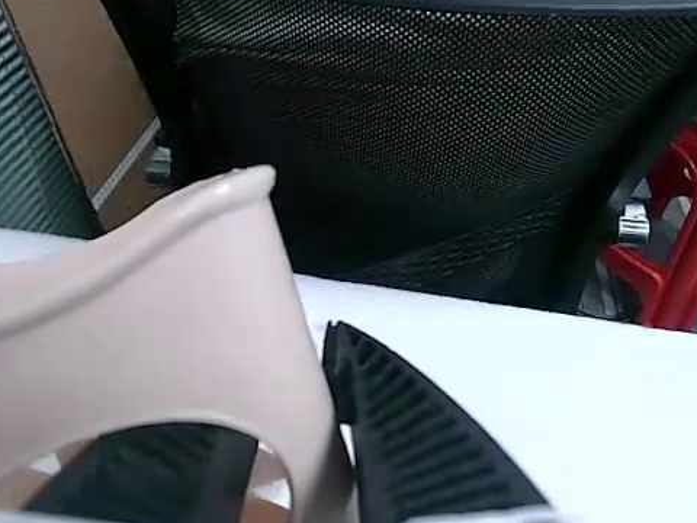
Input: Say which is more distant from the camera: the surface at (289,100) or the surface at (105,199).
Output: surface at (105,199)
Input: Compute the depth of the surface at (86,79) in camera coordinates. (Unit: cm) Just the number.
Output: 106.9
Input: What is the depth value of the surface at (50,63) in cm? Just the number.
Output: 99.3
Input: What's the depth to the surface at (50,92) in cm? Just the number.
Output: 100.7
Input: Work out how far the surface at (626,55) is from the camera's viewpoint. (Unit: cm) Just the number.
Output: 46.0
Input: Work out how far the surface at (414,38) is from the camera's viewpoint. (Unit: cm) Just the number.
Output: 46.2
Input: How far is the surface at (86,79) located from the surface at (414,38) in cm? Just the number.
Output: 78.9
